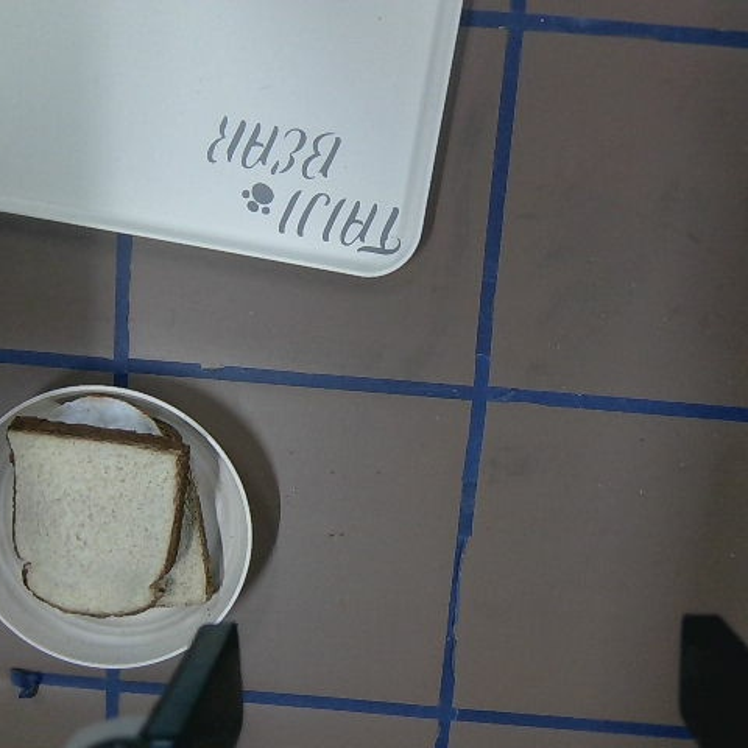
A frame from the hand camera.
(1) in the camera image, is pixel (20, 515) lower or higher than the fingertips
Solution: higher
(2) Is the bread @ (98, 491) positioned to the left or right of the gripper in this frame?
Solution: left
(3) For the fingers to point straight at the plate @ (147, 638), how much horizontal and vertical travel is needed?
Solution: 0.194 metres left / 0.168 metres down
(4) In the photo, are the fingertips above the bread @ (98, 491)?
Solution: no
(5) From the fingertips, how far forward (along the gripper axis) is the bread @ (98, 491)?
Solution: ~0.298 metres
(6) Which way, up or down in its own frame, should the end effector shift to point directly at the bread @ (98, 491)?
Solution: down
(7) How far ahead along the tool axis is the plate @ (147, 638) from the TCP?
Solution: ~0.337 metres
